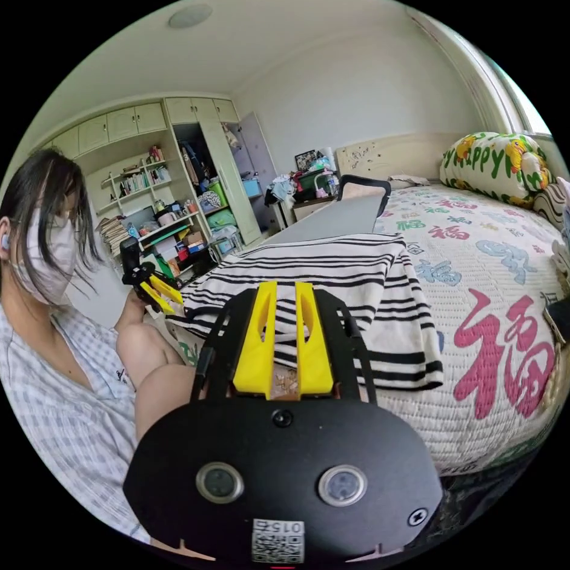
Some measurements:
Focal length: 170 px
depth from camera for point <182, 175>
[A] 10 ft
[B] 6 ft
B
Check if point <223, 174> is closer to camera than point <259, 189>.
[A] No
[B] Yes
B
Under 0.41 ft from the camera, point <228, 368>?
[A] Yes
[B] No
A
